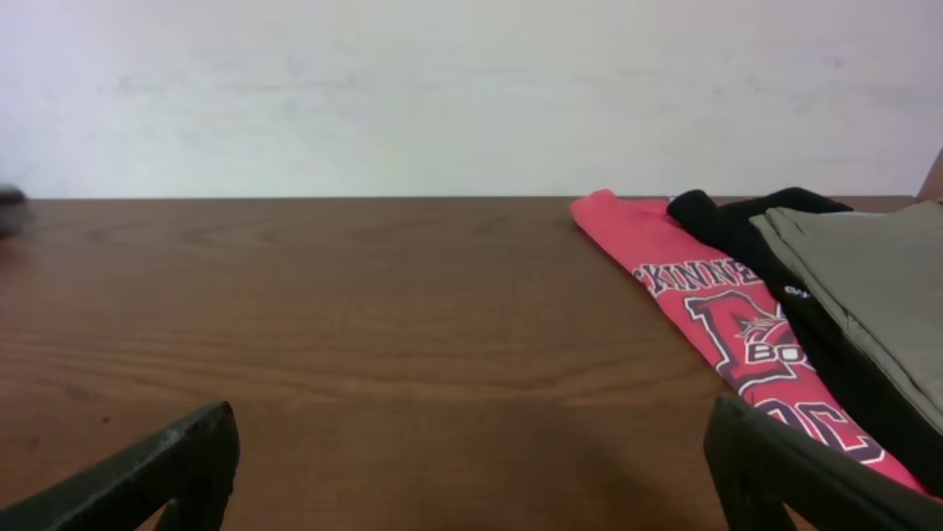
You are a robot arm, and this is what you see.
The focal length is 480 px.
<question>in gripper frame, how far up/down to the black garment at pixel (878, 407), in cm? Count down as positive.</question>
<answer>13.2</answer>
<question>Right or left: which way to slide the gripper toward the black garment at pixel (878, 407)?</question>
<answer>right</answer>
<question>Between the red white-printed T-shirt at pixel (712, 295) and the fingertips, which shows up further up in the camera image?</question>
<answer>the red white-printed T-shirt at pixel (712, 295)</answer>
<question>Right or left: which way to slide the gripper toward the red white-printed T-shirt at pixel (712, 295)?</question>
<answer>right</answer>
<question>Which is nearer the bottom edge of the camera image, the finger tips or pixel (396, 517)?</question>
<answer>pixel (396, 517)</answer>
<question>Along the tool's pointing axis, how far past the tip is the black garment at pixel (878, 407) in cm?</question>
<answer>16.0</answer>
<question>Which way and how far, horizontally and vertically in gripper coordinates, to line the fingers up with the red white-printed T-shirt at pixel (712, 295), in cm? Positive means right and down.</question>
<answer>20.8, 12.3</answer>
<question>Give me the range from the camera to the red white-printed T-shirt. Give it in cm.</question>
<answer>40.8</answer>
